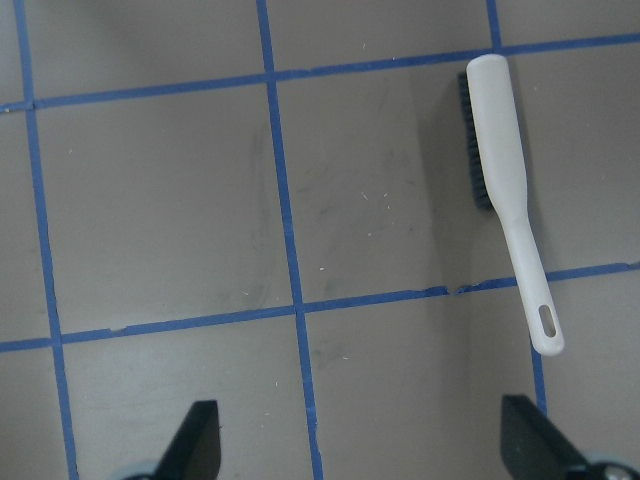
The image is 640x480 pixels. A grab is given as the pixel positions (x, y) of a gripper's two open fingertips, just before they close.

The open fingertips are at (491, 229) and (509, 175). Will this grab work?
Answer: No

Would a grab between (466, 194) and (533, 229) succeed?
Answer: Yes

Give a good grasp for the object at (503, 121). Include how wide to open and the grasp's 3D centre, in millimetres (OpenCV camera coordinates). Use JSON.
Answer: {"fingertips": [[472, 206], [528, 197]], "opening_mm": 56, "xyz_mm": [173, -38, 448]}

